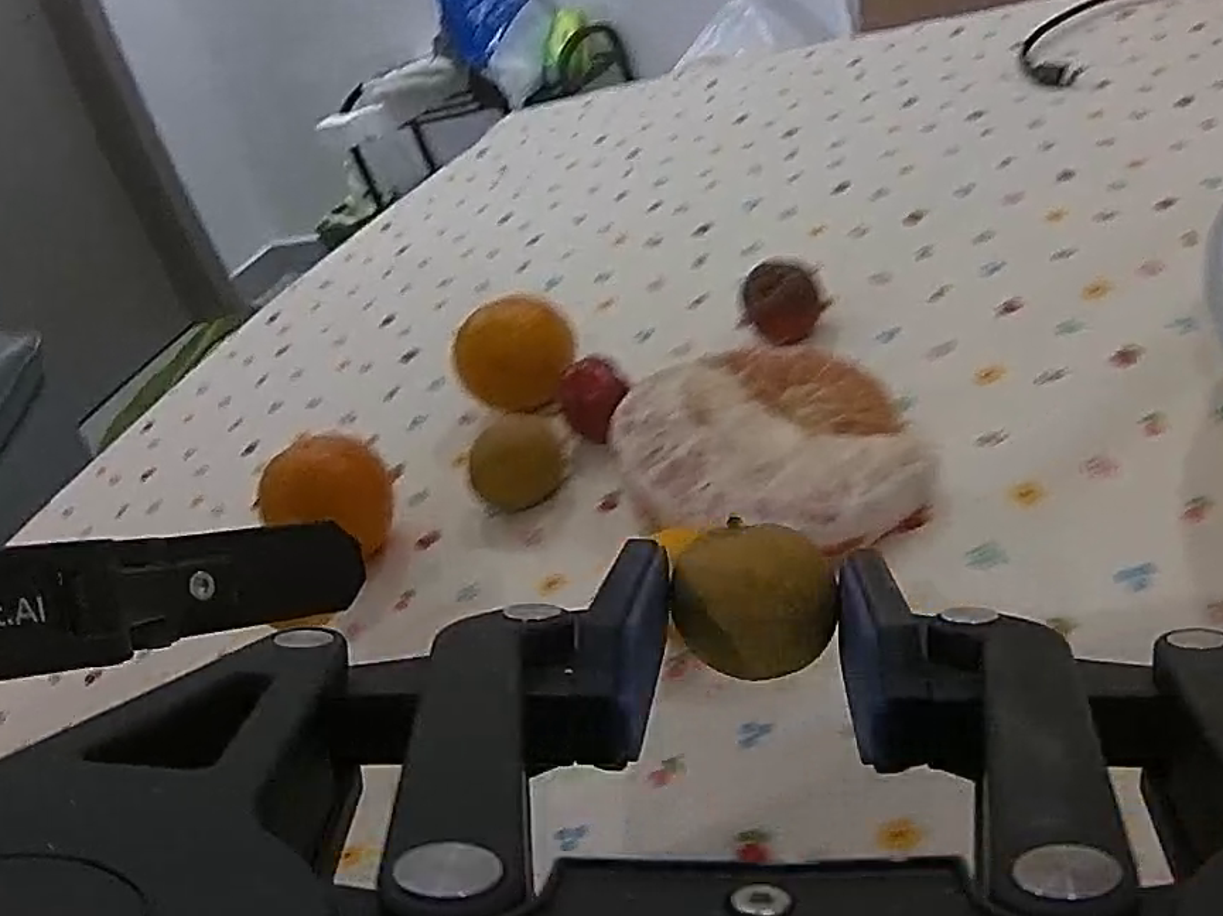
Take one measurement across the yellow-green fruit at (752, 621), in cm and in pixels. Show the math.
True size ≈ 1.9 cm
Endpoints: (752, 526), (752, 679)
Size in the image = 679 - 526 = 153 px
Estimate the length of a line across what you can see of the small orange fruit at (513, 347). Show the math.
True size ≈ 3.7 cm
Endpoints: (486, 403), (539, 297)
Size in the image = sqrt((539 - 486)^2 + (403 - 297)^2) = 119 px
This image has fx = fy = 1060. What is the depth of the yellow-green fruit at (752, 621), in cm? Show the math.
Depth = focal length * true size / size in the image = 1060 * 1.9 / 153 = 13.2 cm
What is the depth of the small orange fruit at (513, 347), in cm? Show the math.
Depth = focal length * true size / size in the image = 1060 * 3.7 / 119 = 33.0 cm
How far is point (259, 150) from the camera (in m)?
2.570
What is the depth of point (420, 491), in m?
0.313
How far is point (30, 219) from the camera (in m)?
2.219
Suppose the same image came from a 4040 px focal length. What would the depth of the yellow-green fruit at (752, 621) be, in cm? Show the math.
Depth = focal length * true size / size in the image = 4040 * 1.9 / 153 = 50.2 cm
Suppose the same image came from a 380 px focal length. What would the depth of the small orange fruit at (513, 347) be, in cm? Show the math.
Depth = focal length * true size / size in the image = 380 * 3.7 / 119 = 11.8 cm
